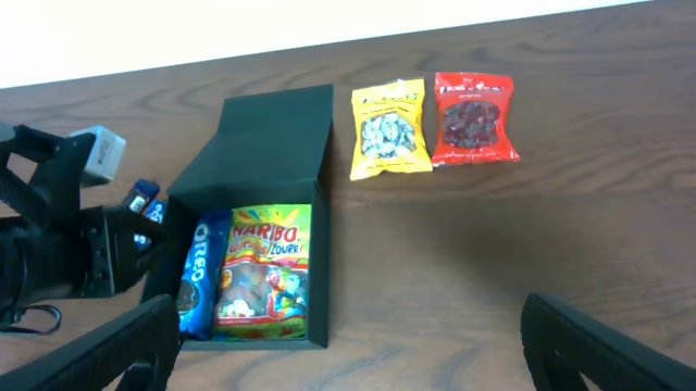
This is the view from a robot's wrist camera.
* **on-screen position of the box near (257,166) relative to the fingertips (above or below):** Above
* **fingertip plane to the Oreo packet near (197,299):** 10.0 inches
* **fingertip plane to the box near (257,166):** 14.4 inches
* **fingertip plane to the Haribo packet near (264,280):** 11.0 inches
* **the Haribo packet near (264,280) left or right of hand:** Left
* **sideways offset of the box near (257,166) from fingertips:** Left 4.7 inches
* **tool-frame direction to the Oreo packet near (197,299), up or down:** Down
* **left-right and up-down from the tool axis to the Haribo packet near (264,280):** Left 4.0 inches, down 8.2 inches
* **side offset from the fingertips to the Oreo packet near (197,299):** Left 6.9 inches
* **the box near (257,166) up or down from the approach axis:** Down
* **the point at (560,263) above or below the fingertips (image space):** Above
